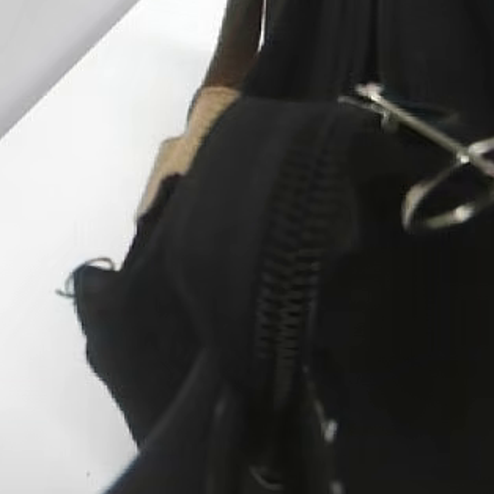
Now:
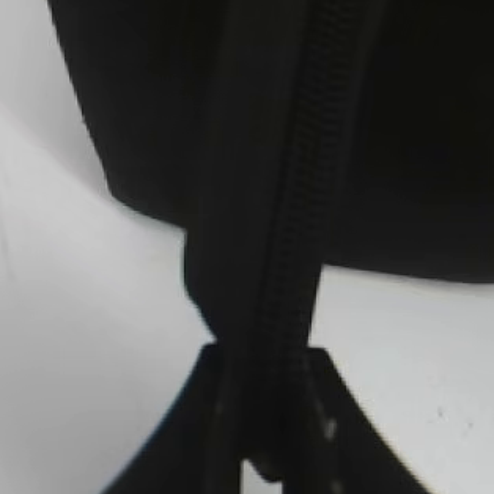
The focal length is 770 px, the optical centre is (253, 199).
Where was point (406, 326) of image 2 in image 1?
out of view
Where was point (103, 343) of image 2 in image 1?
out of view
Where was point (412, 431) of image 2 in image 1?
out of view
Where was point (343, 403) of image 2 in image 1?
on the gripper
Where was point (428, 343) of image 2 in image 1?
out of view
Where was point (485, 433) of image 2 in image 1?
out of view
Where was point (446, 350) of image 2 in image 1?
out of view
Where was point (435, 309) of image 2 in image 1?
out of view
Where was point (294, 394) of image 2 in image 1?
on the gripper
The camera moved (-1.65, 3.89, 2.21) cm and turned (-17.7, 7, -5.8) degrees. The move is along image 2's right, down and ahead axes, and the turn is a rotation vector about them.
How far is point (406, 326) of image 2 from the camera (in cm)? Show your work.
Same point in image 1: out of view, so can't triangulate
Depth ≈ 25.4 cm
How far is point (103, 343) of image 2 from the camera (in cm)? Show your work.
Same point in image 1: out of view, so can't triangulate
Depth ≈ 26.2 cm
